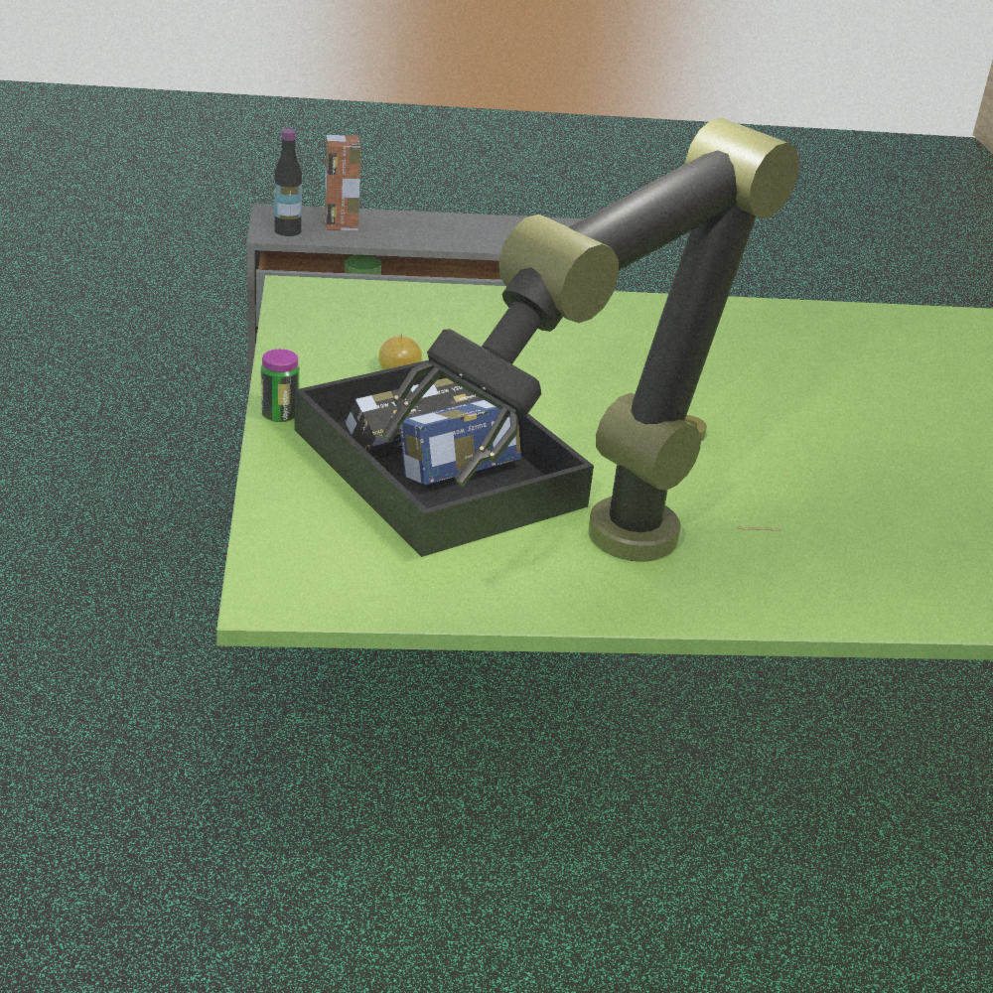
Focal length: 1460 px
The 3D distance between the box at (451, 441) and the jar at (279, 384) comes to 0.3m.
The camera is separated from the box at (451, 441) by 2.2m.
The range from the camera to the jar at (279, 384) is 2.3m.
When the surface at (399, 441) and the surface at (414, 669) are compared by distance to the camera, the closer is the surface at (399, 441).
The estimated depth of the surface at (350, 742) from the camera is 3.0m.
